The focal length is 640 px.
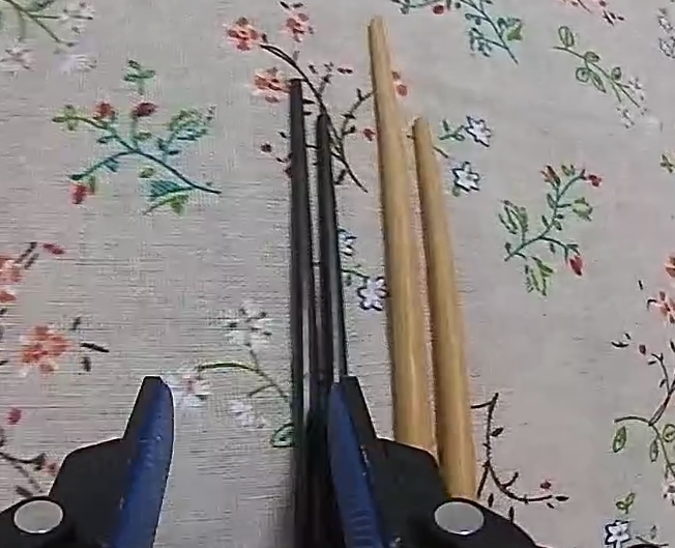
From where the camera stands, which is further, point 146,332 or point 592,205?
point 592,205

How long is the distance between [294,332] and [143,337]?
34 millimetres

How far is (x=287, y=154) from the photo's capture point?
6.32 inches

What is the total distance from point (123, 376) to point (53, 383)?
15mm

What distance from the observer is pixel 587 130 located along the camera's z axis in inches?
8.01

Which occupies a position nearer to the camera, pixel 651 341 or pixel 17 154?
pixel 17 154

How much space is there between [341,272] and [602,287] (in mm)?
84

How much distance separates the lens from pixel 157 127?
15.0 centimetres

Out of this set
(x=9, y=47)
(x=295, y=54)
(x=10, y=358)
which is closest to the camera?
(x=10, y=358)

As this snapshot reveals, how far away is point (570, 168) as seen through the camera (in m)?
0.19

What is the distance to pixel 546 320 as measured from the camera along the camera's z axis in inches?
6.70

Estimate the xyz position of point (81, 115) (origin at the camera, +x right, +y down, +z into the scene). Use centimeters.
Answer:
(-6.2, -3.9, 14.4)

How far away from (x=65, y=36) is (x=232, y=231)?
70 millimetres

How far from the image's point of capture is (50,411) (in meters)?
0.12

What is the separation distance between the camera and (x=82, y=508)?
80 mm

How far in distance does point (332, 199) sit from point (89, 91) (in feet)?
0.22

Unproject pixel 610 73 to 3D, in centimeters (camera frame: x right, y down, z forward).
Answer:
(10.6, -7.4, 22.0)

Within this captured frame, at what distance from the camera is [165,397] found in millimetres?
112

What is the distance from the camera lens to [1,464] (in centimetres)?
11.4

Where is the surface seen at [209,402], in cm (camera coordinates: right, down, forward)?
(-2.7, 2.8, 13.4)

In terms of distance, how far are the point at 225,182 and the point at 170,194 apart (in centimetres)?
1.4

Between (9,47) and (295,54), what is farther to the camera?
(295,54)

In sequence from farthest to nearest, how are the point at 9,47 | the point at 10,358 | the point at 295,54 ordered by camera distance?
1. the point at 295,54
2. the point at 9,47
3. the point at 10,358
